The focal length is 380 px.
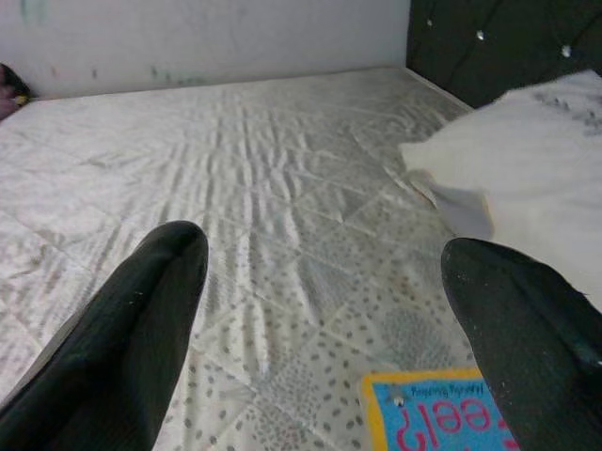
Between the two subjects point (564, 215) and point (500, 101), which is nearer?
point (564, 215)

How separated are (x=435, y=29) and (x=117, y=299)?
1.220 metres

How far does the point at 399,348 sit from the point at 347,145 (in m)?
0.518

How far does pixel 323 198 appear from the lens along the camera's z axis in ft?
2.141

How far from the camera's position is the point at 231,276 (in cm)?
50.4

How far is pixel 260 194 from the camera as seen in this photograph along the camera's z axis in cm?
67.6

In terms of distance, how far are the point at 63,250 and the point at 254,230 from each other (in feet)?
0.936

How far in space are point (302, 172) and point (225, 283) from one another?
12.31 inches

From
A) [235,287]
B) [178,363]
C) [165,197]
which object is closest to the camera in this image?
[178,363]

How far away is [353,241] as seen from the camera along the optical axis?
554mm

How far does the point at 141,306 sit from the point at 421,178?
0.593 metres

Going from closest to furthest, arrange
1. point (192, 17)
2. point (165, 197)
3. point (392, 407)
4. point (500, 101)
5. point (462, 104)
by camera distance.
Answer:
1. point (392, 407)
2. point (500, 101)
3. point (165, 197)
4. point (462, 104)
5. point (192, 17)

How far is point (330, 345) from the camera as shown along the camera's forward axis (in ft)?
1.344

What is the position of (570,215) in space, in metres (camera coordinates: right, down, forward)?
(0.257, -0.009, 0.367)

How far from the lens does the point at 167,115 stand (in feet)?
3.418

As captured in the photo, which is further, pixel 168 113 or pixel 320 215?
pixel 168 113

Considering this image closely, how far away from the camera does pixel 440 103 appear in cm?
100.1

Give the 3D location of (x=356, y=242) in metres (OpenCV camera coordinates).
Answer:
(0.076, 0.026, 0.552)

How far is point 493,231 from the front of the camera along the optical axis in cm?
43.7

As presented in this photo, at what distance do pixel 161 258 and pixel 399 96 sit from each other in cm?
109.7

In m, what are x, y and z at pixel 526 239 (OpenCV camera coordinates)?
(0.229, 0.015, 0.392)

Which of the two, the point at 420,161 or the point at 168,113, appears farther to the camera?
the point at 168,113

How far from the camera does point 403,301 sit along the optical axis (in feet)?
1.498
